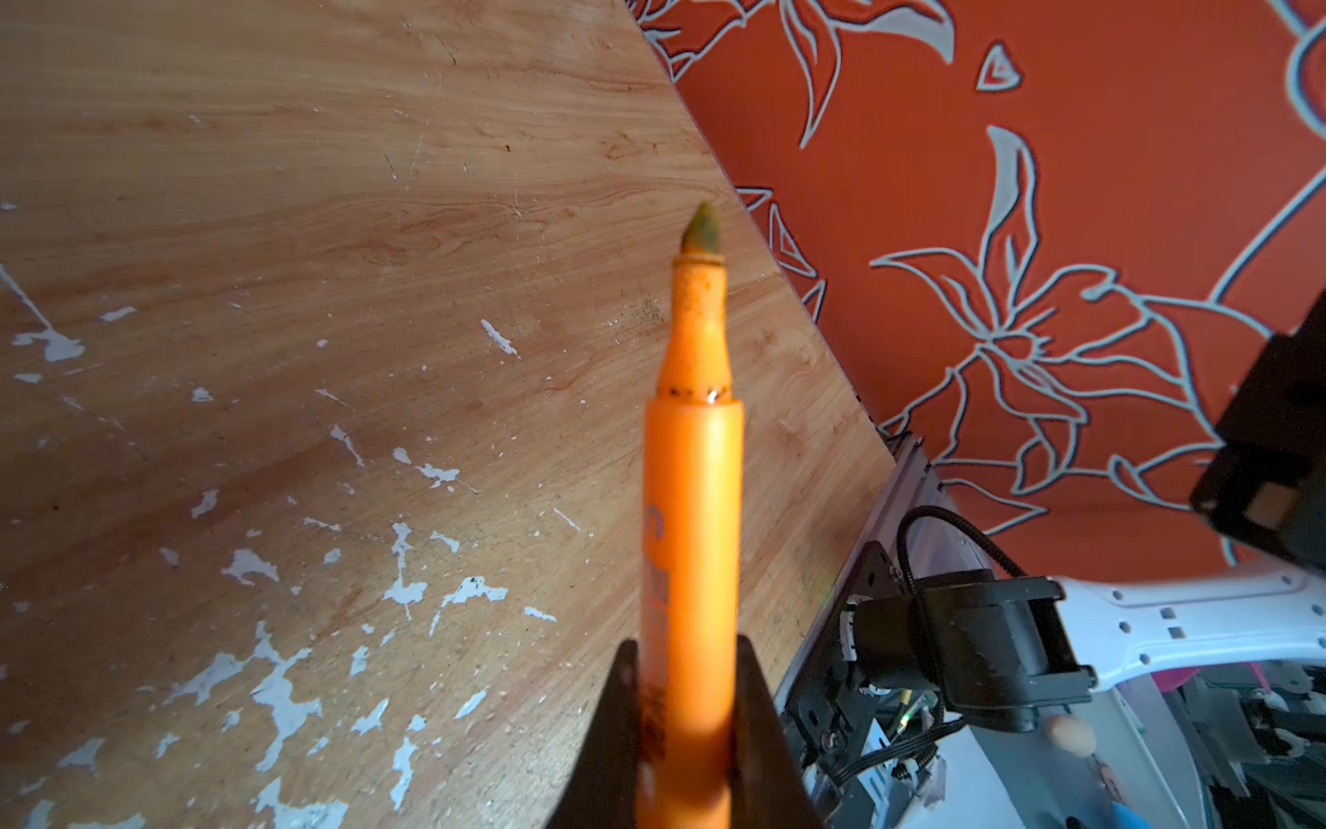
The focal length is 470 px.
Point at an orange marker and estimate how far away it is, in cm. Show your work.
Pixel: (692, 502)
Edges: (643, 515), (740, 518)
Size in pixels = √((740 − 643)² + (518 − 515)²) = 97 px
Real size ≈ 1.5 cm
Distance = focal length × real size / size in pixels = 470 × 1.5 / 97 = 7.3 cm
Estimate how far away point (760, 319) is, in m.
0.497
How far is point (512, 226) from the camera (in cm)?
33.9
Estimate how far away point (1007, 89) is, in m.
0.454
